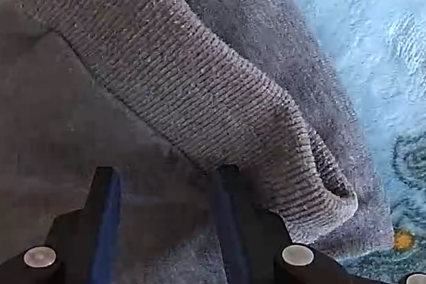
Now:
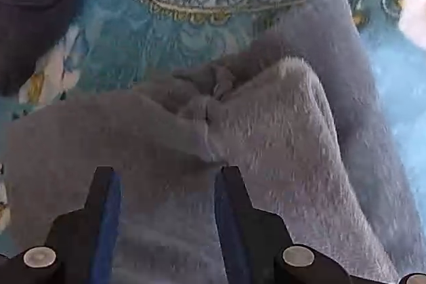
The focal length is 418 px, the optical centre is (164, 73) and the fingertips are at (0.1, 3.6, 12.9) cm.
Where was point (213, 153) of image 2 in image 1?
[34, 25]
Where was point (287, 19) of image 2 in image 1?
out of view
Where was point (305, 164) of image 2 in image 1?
[122, 1]
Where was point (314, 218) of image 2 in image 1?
[160, 61]
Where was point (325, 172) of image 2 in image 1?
[145, 1]
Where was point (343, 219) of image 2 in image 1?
[193, 49]
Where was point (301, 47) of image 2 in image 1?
out of view
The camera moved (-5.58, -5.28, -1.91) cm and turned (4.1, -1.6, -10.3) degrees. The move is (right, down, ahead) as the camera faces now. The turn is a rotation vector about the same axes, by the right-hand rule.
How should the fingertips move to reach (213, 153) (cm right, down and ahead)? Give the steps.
Match in image 1: (34, 25)
Lens distortion: small
Corrected for the turn = (34, 25) rotated by (-4.1, 1.6, 10.3) degrees = (55, 34)
Shift in x = 55 - 213 = -158 px
Pixels from centre = 55 - 164 = -109 px
Depth = (focal length · move right - pixels from centre · move ahead) / shift = (418 · (-5.58) - (-109) · (-1.91)) / (-158) = (-2332.44 - 208.19) / (-158) = -2540.63 / (-158) = 16.1 cm
Right of the camera = (x - centre x) · depth / focal length = (213 - 164) · 16.1 / 418 = 1.9 cm
Down from the camera = (y - centre y) · depth / focal length = (153 - 73) · 16.1 / 418 = 3.1 cm
Offset = (right, down, depth) - fingertips = (1.9, 3.1, 16.1) - (0.1, 3.6, 12.9) = (1.8, -0.5, 3.2) cm
Between the fingers? no
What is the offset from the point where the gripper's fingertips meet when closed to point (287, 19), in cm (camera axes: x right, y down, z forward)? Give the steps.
Match in image 1: out of view, so can't triangulate
Depth by eye ≈ 19.0 cm
Right of the camera ≈ 5.8 cm
Down from the camera ≈ -2.5 cm
Offset = (right, down, depth) - fingertips = (5.8, -2.5, 19.0) - (0.1, 3.6, 12.9) = (5.7, -6.1, 6.1) cm
Between the fingers? no
